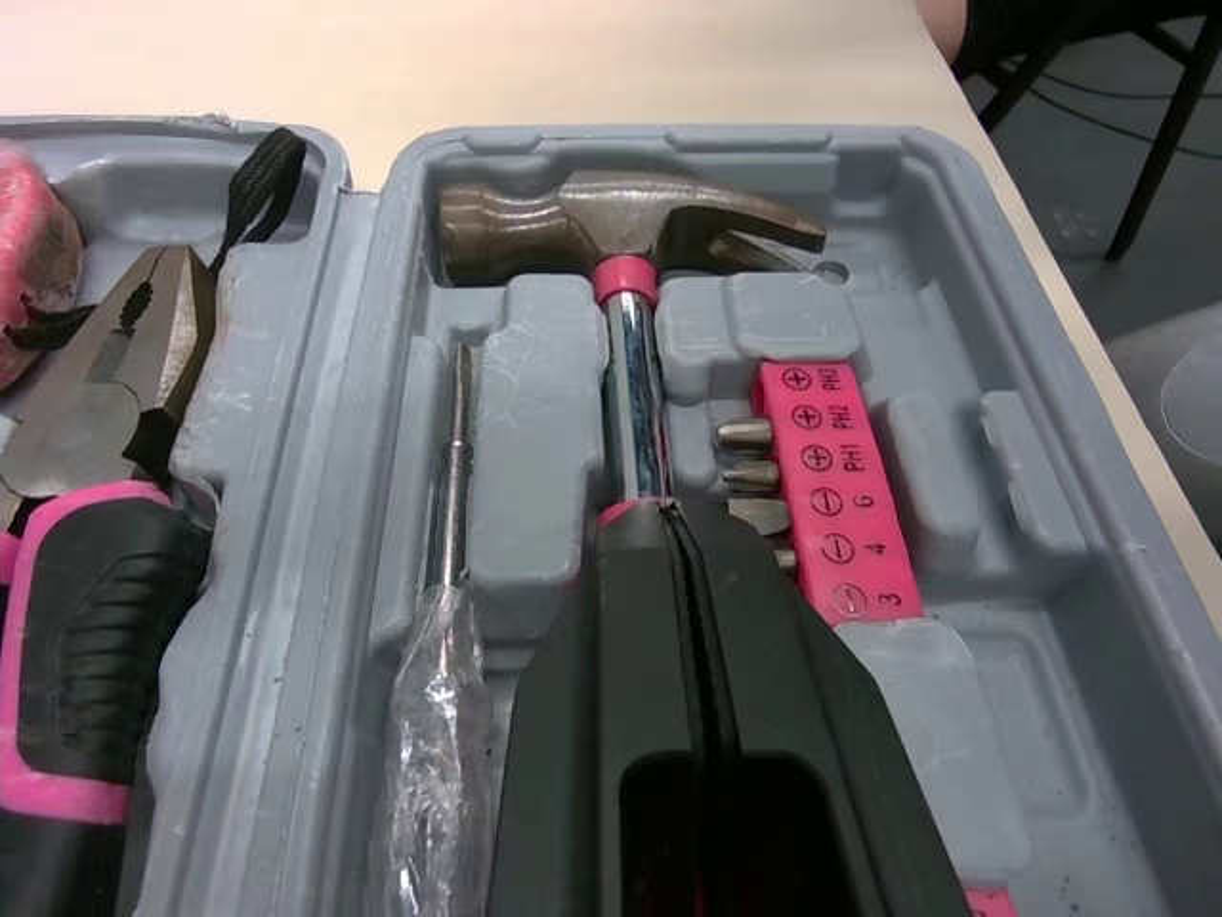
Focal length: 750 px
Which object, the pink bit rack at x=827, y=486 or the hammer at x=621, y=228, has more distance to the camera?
That's the hammer.
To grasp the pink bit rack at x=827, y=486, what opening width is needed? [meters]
0.016 meters
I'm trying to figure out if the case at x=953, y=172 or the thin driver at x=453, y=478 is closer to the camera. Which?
the thin driver
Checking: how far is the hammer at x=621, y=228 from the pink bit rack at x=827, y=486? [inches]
About 2.5 inches.
